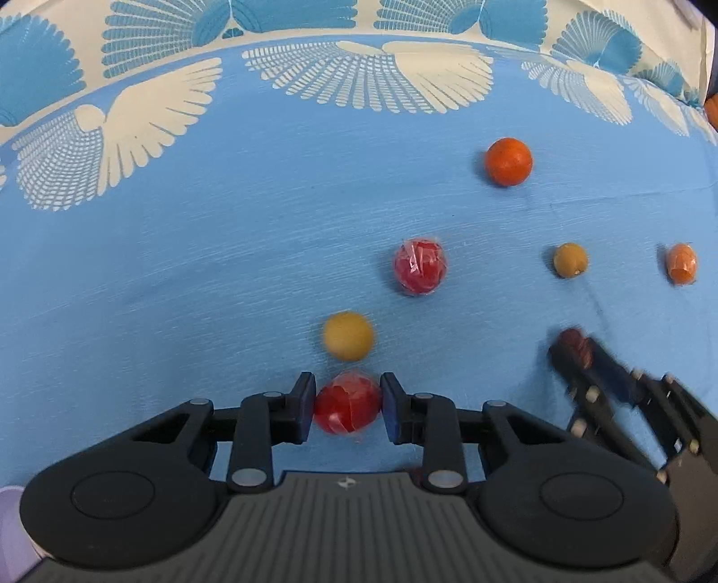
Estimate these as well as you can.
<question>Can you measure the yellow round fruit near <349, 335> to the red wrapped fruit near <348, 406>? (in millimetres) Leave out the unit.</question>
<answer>40</answer>
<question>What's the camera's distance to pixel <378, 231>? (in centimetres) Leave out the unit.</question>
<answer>20.0</answer>
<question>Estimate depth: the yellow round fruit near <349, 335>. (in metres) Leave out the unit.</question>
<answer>0.163</answer>
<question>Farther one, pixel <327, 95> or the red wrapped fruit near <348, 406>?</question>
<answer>pixel <327, 95></answer>
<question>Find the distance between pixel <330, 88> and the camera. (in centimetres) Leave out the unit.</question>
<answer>24.9</answer>
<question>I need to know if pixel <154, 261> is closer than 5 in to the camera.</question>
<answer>no</answer>
